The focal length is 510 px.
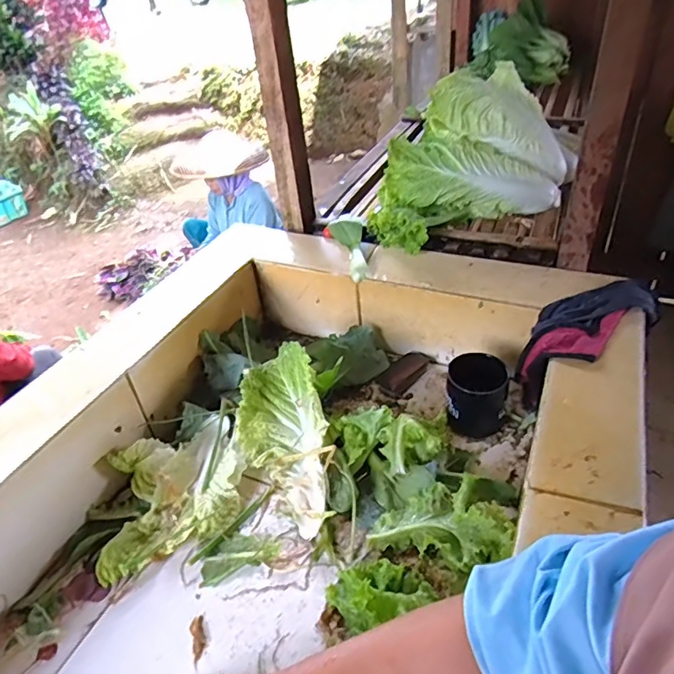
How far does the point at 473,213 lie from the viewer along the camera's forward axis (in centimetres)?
85.2

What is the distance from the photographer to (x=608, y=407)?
0.54 m

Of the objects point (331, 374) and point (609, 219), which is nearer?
point (331, 374)

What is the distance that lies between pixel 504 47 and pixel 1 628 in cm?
163.7

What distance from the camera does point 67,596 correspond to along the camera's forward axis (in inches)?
22.83

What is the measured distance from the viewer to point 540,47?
1.35 metres

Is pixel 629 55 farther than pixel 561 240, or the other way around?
pixel 561 240

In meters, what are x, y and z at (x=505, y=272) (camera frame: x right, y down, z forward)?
(0.246, -0.094, 0.749)

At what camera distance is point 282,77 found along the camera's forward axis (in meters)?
0.75

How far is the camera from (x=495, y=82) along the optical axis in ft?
2.85

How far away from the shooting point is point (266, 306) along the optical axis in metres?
0.91

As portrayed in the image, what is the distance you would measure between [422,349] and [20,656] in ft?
2.07

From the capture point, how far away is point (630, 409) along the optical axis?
1.774 ft

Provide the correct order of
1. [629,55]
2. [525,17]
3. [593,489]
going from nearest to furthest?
[593,489] < [629,55] < [525,17]

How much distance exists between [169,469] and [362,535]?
0.26m

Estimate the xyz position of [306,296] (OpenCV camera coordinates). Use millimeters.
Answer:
(-51, -68, 859)

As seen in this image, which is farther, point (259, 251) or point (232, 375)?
point (259, 251)

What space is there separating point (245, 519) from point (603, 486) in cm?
40.9

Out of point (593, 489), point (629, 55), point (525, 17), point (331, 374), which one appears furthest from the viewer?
point (525, 17)

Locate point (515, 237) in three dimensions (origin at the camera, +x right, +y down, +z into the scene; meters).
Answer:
(0.271, -0.150, 0.778)

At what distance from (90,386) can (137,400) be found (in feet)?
0.23

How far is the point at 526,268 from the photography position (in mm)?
744

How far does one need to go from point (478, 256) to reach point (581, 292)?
0.523 feet
